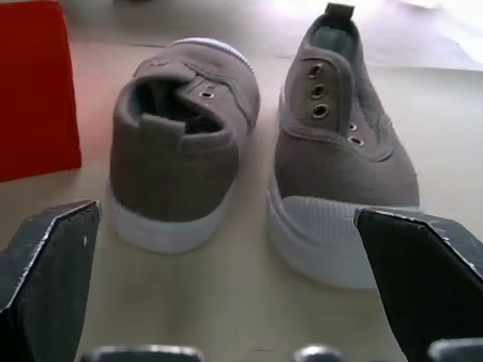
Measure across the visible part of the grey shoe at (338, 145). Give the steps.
Physical size ~ 5.8 cm
Edges: (278, 138), (406, 154)
Apparent size = sqrt((406 - 278)**2 + (154 - 138)**2) = 129 px
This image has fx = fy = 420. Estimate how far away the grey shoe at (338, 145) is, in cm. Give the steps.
Depth = focal length * physical size / apparent size = 420 * 5.8 / 129 = 18.9 cm
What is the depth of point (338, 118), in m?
0.20
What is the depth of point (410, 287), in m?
0.08
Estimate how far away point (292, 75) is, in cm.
23.4
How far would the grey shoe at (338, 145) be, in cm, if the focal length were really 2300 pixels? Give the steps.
Depth = focal length * physical size / apparent size = 2300 * 5.8 / 129 = 103.4 cm
